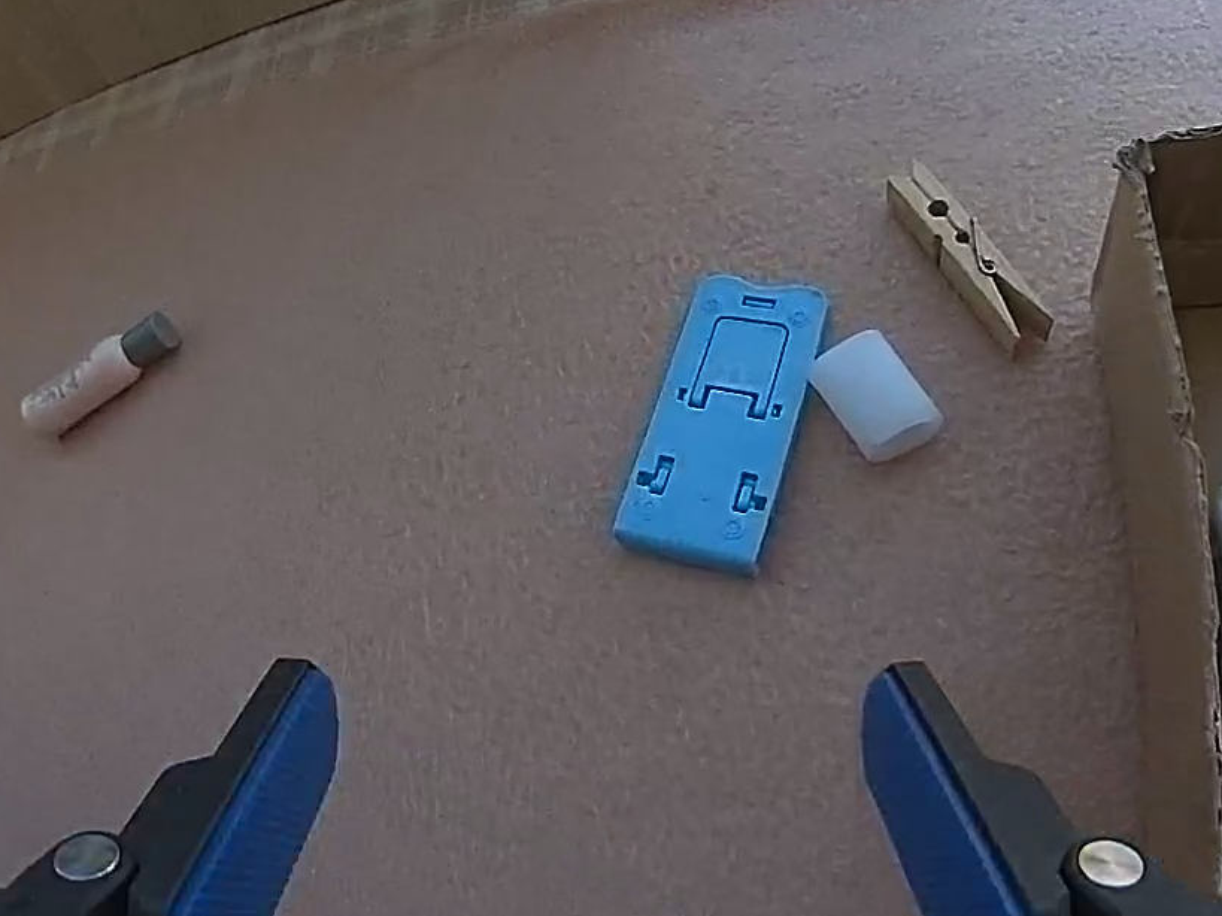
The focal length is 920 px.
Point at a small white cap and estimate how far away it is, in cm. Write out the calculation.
Position in the image: (873, 394)
Edge pixels: (836, 343), (913, 450)
Size in the image = √((913 − 836)² + (450 − 343)²) = 132 px
Actual size ≈ 3.2 cm
Distance from the camera = focal length × actual size / size in the image = 920 × 3.2 / 132 = 22.3 cm
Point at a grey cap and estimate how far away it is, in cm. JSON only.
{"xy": [154, 337], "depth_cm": 30.2}
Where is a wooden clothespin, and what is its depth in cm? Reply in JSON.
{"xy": [966, 257], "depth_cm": 21.5}
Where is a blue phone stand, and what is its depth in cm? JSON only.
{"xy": [724, 446], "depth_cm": 22.3}
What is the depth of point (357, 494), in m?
0.26
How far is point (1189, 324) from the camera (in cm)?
19.4
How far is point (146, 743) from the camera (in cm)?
25.3
